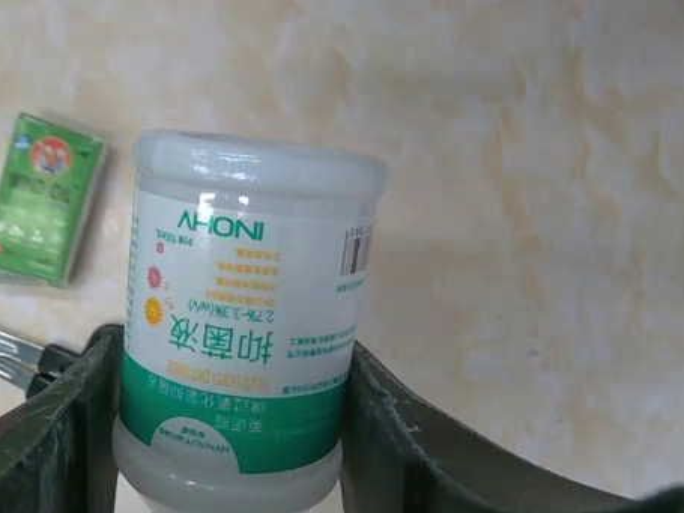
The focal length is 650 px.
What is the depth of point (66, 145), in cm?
24.9
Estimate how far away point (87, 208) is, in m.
0.255
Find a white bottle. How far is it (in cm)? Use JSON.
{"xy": [251, 226], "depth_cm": 9.7}
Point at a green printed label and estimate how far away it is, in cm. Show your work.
Position in the image: (242, 289)
Endpoints: (221, 470), (253, 213)
Size in the image = sqrt((253 - 221)^2 + (470 - 213)^2) = 259 px
Physical size: about 4.2 cm
Depth = focal length * physical size / size in the image = 650 * 4.2 / 259 = 10.5 cm
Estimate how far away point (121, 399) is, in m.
0.118
